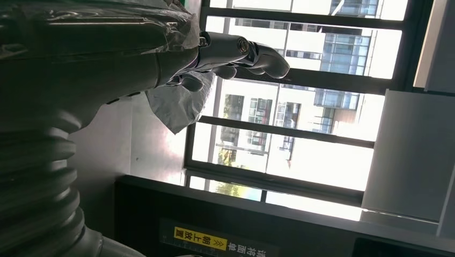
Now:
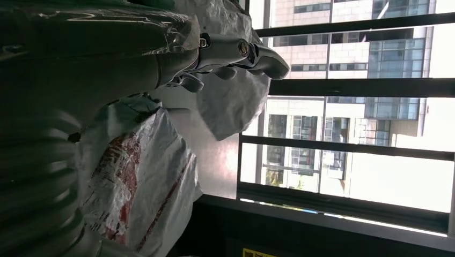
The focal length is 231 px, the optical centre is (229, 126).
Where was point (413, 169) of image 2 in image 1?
[347, 153]
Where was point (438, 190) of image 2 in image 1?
[363, 172]
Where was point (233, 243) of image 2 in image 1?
[166, 224]
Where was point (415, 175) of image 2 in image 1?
[348, 158]
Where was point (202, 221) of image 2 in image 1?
[138, 204]
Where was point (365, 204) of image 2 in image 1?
[305, 182]
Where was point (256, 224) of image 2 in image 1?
[188, 207]
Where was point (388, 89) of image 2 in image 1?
[336, 81]
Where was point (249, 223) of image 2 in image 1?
[182, 206]
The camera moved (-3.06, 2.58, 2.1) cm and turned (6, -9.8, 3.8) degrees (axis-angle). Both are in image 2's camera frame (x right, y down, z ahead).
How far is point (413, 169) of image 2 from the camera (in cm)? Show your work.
Same point in image 1: (347, 153)
Lens distortion: small
Corrected for the turn = (347, 153) rotated by (-6, 9.8, -3.8) degrees = (408, 172)
Parallax in x = 408 - 413 = -5 px, too small to triangulate
Depth ≈ 157.4 cm
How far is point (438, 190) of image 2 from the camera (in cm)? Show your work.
Same point in image 1: (363, 172)
Lens distortion: small
Corrected for the turn = (363, 172) rotated by (-6, 9.8, -3.8) degrees = (431, 194)
Parallax in x = 431 - 438 = -7 px, too small to triangulate
Depth ≈ 152.7 cm
